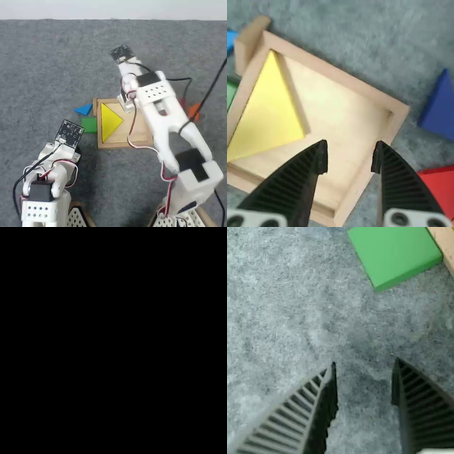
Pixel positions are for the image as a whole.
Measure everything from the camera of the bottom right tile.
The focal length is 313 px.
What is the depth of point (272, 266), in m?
0.168
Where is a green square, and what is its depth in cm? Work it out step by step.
Pixel: (394, 246)
Edges: (361, 262), (427, 229)
Size in the image = √((427 − 361)² + (262 − 229)²) = 74 px
Real size ≈ 3.4 cm
Depth = focal length × real size / size in the image = 313 × 3.4 / 74 = 14.4 cm
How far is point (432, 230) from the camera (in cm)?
14.4
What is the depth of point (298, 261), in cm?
16.9
